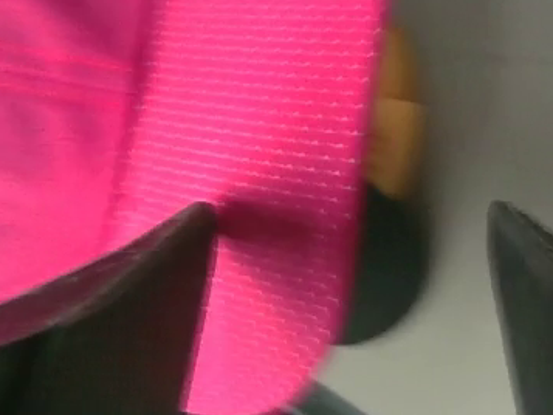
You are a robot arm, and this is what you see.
how far in front of the tool tip is the cloth located at 110,48, along the approach
[centimeters] A rough figure will do.
=> about 4 centimetres
